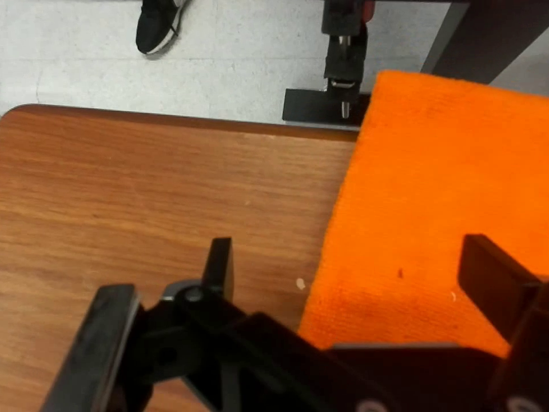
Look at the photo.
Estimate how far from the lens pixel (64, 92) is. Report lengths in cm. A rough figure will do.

105 cm

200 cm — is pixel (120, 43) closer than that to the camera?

yes

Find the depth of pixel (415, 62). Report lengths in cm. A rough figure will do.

89 cm

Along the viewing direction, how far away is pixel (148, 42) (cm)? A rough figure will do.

96 cm

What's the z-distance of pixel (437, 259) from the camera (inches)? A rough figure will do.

8 in

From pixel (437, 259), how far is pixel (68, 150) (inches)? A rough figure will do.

8 in

